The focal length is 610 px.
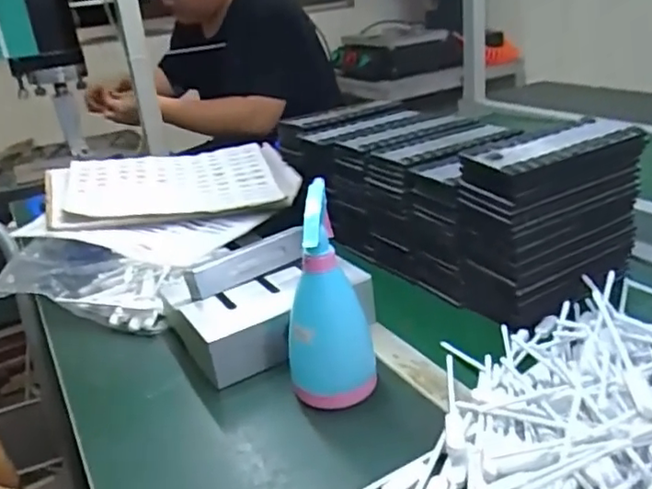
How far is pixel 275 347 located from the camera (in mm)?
638

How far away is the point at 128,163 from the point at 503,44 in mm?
1965

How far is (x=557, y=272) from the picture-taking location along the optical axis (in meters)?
0.673

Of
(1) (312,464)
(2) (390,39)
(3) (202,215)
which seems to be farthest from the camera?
(2) (390,39)

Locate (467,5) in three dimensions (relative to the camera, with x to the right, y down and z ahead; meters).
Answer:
(0.397, -0.669, 1.722)

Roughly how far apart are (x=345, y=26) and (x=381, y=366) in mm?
2273

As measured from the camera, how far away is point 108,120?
1499mm

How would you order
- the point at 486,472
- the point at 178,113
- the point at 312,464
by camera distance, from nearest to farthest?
the point at 486,472 → the point at 312,464 → the point at 178,113

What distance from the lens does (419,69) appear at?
216.1cm

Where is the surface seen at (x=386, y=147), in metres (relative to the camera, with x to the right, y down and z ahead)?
(0.078, -0.125, 0.789)

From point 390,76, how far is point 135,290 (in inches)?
63.28

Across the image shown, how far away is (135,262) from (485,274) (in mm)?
431

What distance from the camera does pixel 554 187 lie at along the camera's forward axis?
0.627 meters

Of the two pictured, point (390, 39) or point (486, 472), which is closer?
point (486, 472)

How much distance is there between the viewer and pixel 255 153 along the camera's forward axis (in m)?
1.014

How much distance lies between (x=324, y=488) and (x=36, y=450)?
28.25 inches

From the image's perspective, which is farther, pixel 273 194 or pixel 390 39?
pixel 390 39

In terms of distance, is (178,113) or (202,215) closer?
(202,215)

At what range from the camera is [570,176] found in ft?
2.083

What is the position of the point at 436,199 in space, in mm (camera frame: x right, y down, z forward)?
(126, -51, 701)

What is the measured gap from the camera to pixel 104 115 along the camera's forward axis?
1.474 metres

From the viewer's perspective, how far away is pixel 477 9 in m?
1.647

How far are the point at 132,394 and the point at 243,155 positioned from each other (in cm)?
47.3
